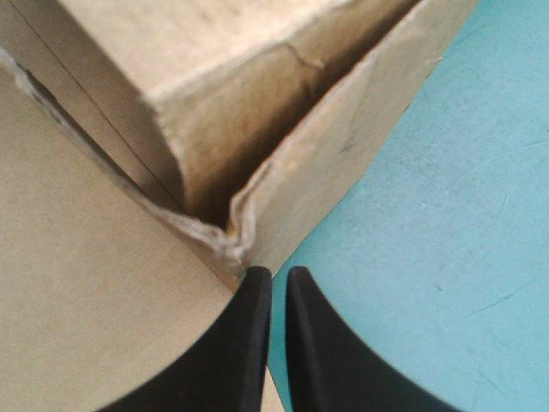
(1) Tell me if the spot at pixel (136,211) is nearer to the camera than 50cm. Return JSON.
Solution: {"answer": true}
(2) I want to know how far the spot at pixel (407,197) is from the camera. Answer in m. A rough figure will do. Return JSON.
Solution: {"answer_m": 0.25}
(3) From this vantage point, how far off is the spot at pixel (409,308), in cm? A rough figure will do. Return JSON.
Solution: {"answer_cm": 24}
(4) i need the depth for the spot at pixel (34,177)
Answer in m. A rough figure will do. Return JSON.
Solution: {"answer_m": 0.26}
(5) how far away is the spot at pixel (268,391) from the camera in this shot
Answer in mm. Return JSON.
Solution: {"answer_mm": 230}
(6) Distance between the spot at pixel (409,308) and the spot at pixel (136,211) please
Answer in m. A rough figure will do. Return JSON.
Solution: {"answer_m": 0.17}
